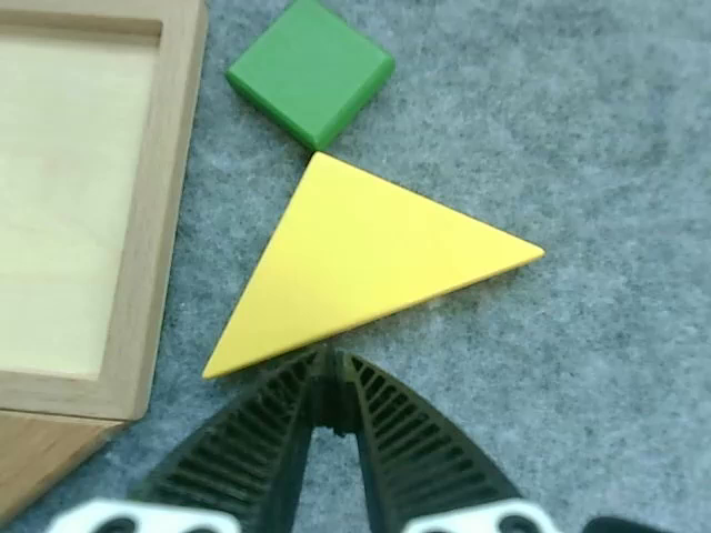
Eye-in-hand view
Query: Give me the depth of point <562, 405>. Use inches.
Result: 5.3 in
Query: Estimate the true distance between point <666, 453> and point <102, 210>. Use inches.
Result: 6.6 in
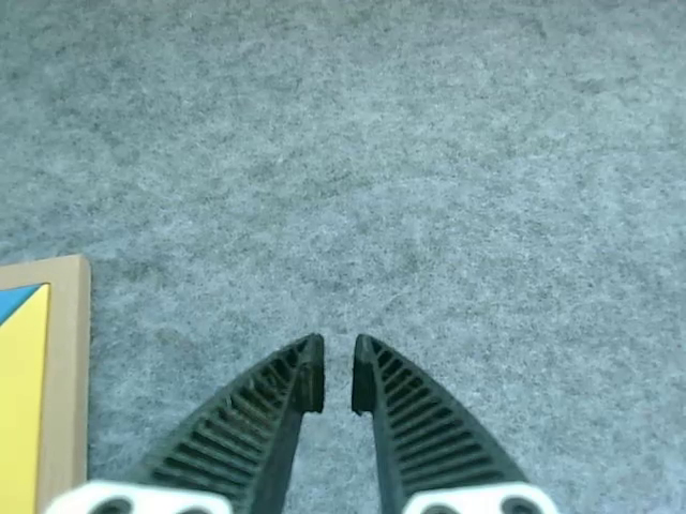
Query: Give me the depth of point <98, 166>. Use inches.
Result: 7.8 in
Query: Estimate the true distance between point <563, 24> and point <619, 419>. Use inches.
Result: 7.5 in
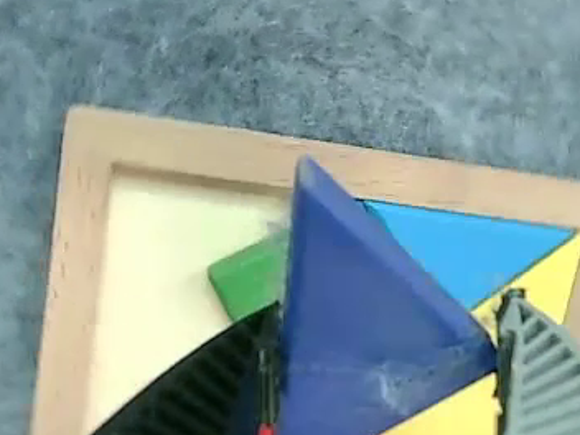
Query: Give me the depth of point <292, 139>. Use inches.
Result: 6.0 in
Query: Estimate the true distance between point <279, 144> and point <66, 226>. Use inches.
Result: 1.8 in
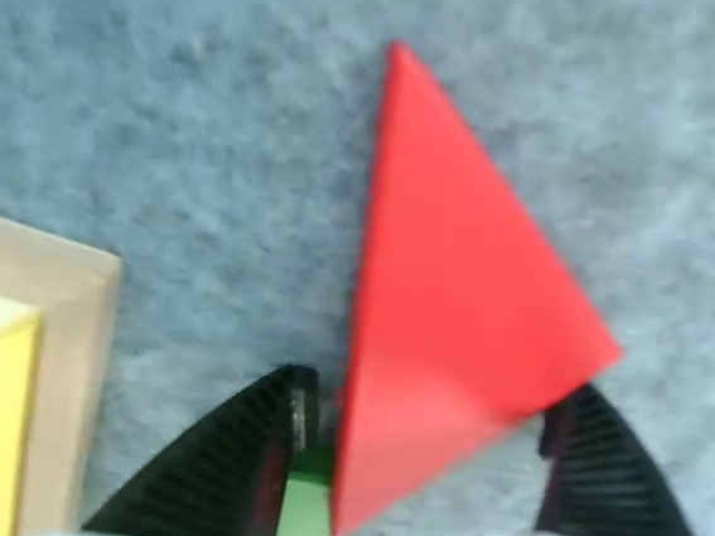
Query: Give me the depth of point <658, 164>. Use inches.
Result: 3.5 in
Query: Estimate the true distance between point <658, 164> and point <235, 44>. Use inches.
Result: 2.6 in
